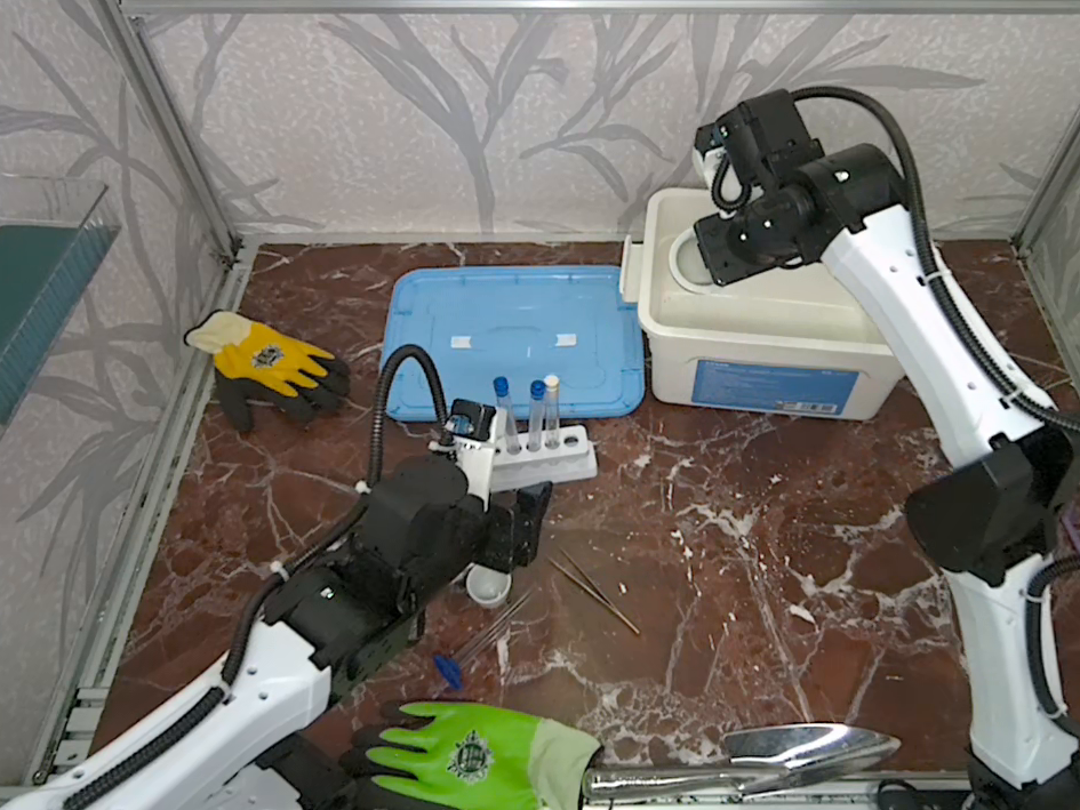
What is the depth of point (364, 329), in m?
1.141
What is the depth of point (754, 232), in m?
0.722
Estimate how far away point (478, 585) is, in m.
0.892
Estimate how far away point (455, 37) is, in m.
1.041
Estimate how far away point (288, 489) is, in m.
0.991
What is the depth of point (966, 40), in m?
1.056
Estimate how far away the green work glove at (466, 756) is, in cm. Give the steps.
Actual size ~ 22.9 cm
Edge pixels: (349, 730), (582, 782)
Apparent size = sqrt((582 - 349)**2 + (782 - 730)**2) = 239 px
Focal length ~ 840 px
Distance from the camera = focal length * actual size / apparent size = 840 * 22.9 / 239 = 80.5 cm
